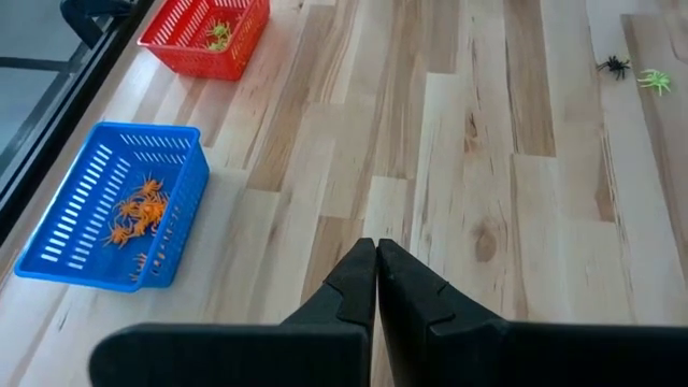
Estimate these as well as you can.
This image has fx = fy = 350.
If the camera stays put, does the blue basket near <113, 210> need to go right or left to end up horizontally centred?
Answer: right
Is the blue basket near <113, 210> more than 6 cm wide? Yes or no?
Answer: yes
In camera-relative terms, what left/right, up/down and forward/back movement carries the red basket near <210, 31> to the position of the blue basket near <113, 210>?
Answer: left: 5.4 cm; down: 23.5 cm; back: 11.3 cm
